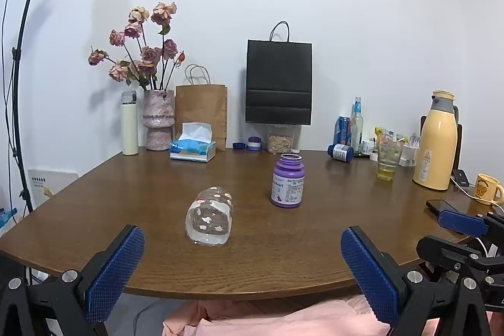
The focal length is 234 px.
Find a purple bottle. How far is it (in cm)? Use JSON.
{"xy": [287, 180], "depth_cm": 44.4}
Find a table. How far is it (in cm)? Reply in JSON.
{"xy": [281, 258], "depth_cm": 30.1}
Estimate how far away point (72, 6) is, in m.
0.769
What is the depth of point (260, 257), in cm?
30.4
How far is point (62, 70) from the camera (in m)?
0.855
